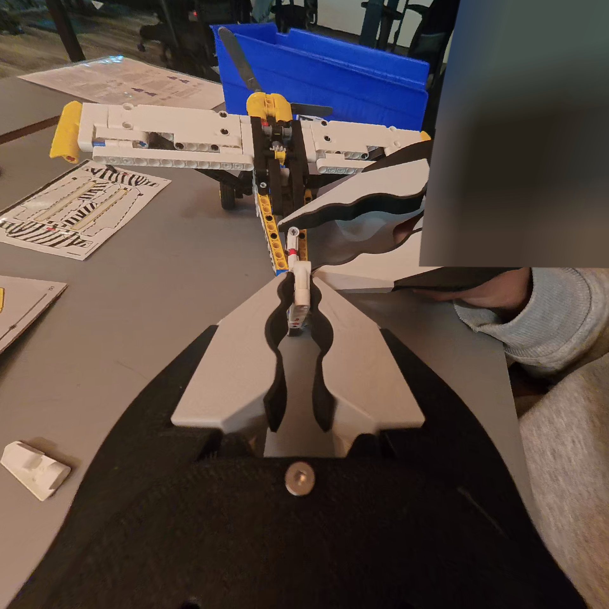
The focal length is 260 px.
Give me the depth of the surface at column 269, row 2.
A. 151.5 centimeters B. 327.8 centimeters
B.
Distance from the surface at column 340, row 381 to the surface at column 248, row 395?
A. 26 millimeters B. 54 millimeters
A.
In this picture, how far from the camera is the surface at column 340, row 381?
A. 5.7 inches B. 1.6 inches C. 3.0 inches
C.
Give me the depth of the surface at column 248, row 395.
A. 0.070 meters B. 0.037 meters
A.
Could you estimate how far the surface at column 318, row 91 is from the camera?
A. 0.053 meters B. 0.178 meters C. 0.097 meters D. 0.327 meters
D.
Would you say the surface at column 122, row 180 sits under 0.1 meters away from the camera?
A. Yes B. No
B.
